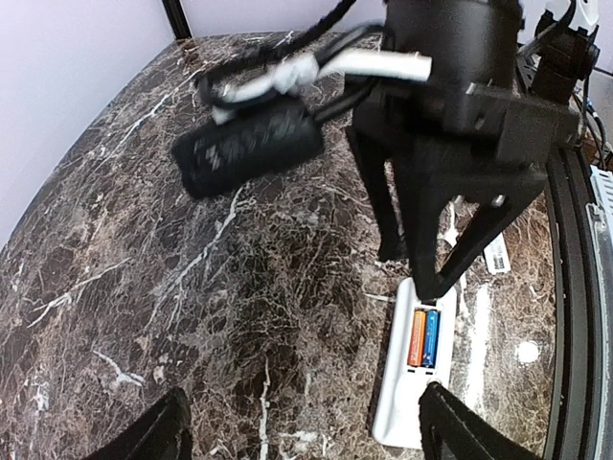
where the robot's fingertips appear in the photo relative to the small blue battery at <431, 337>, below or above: below
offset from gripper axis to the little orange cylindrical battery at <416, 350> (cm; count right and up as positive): (8.3, -8.1)
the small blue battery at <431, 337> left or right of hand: right
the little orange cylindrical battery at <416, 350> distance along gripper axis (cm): 10.3
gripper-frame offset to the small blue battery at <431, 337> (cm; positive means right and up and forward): (9.5, -7.4, 10.8)
